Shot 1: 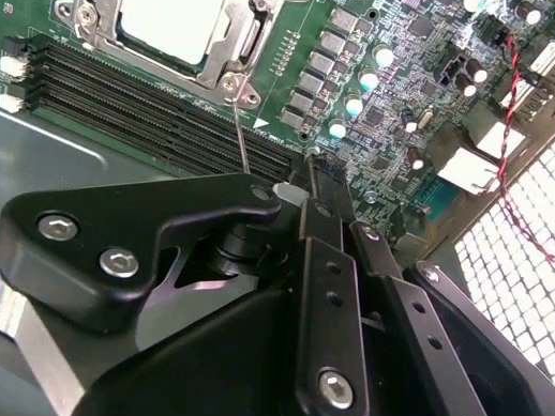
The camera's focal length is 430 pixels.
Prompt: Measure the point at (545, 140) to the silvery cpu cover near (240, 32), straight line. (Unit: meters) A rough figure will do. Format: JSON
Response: {"result_m": 0.14}

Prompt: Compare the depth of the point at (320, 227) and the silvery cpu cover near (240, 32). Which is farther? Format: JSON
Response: {"result": "silvery cpu cover near (240, 32)"}

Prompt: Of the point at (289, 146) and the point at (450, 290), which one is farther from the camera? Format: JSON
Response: {"result": "point at (289, 146)"}

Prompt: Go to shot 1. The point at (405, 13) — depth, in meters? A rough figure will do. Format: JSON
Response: {"result_m": 0.18}

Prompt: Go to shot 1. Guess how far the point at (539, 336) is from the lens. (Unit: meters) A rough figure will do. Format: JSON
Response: {"result_m": 0.14}

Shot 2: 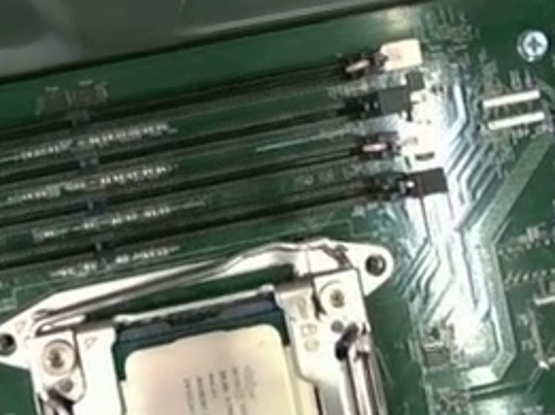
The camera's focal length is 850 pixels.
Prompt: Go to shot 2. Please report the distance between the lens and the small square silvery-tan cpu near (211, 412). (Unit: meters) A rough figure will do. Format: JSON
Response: {"result_m": 0.21}

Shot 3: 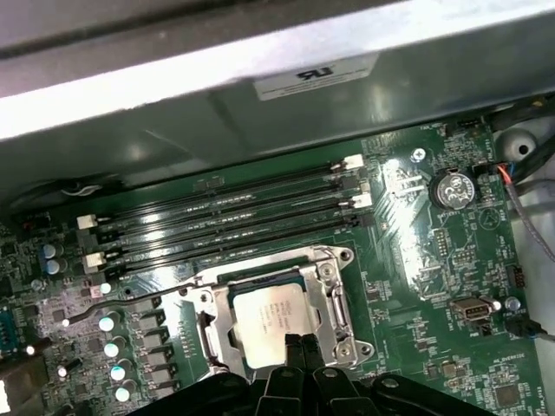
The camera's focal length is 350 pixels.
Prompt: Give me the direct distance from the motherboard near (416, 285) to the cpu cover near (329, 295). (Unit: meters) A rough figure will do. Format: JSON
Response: {"result_m": 0.05}

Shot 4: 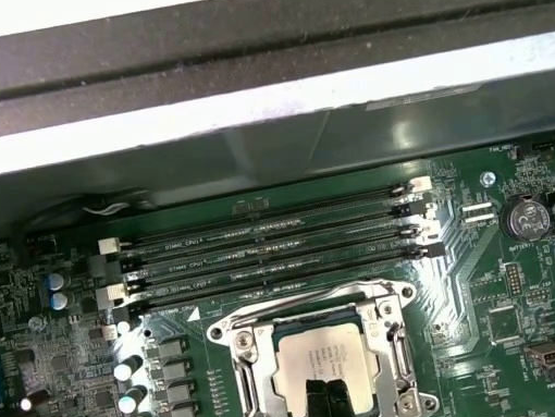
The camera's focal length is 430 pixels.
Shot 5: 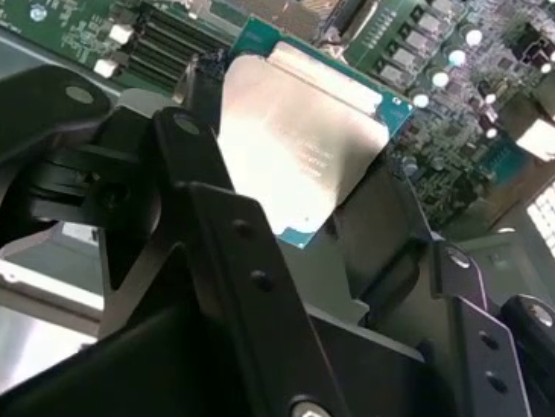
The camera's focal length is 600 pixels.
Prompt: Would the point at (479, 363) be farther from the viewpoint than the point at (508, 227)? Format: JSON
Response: {"result": false}

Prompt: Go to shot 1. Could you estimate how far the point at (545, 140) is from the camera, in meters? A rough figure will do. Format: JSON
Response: {"result_m": 0.17}

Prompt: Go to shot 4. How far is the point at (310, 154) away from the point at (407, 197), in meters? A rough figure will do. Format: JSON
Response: {"result_m": 0.07}

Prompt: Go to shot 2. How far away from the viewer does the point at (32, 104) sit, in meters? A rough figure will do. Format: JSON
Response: {"result_m": 0.20}

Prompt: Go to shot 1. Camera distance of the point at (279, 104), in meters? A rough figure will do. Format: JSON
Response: {"result_m": 0.21}

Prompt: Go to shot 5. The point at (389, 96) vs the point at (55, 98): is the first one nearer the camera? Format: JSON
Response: {"result": false}

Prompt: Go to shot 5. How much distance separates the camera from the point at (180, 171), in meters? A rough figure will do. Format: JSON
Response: {"result_m": 0.10}

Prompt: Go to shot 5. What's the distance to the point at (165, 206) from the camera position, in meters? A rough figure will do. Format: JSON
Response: {"result_m": 0.10}

